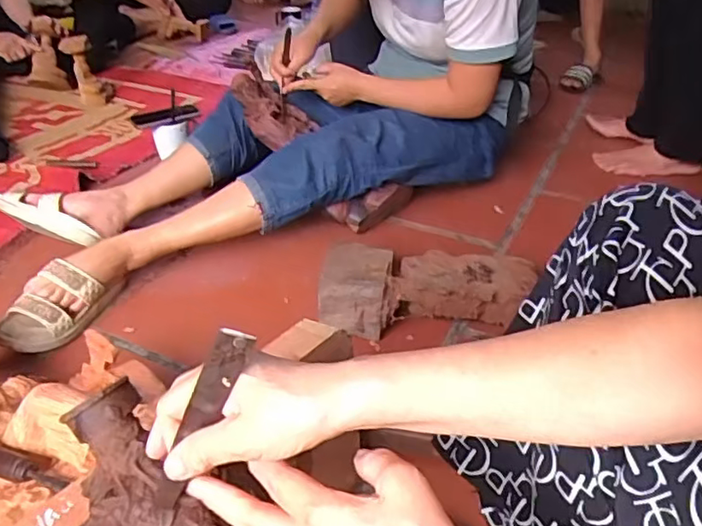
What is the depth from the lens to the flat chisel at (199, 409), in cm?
34.6
